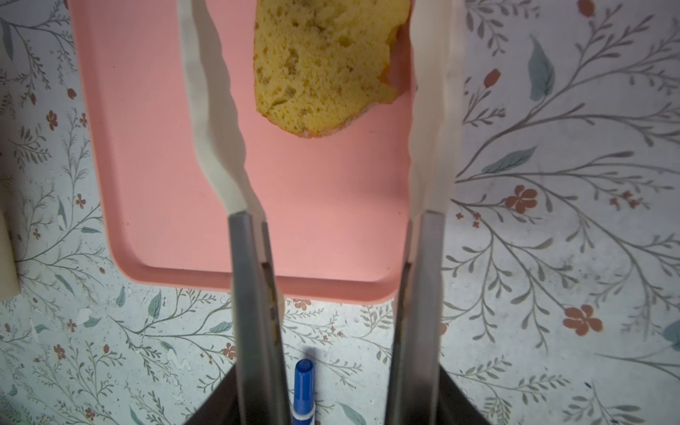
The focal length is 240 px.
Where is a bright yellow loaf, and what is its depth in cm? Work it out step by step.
Location: (324, 43)
Opposite edges: (254, 68), (388, 68)
Size in pixels = 388 - 254 = 134 px
True size ≈ 8.1 cm
Distance = focal length · true size / size in pixels = 240 · 8.1 / 134 = 14.5 cm
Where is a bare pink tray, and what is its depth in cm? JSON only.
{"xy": [331, 185], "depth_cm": 16.7}
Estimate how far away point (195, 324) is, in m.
0.220
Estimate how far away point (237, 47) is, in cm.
17.2
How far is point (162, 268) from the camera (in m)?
0.217
